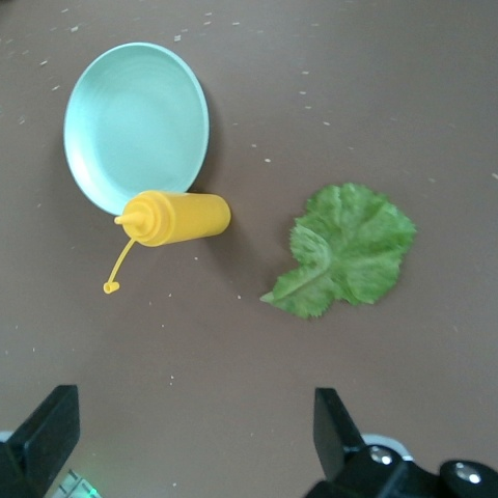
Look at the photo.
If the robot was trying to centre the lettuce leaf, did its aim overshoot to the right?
no

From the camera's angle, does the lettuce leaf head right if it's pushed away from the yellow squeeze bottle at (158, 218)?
yes

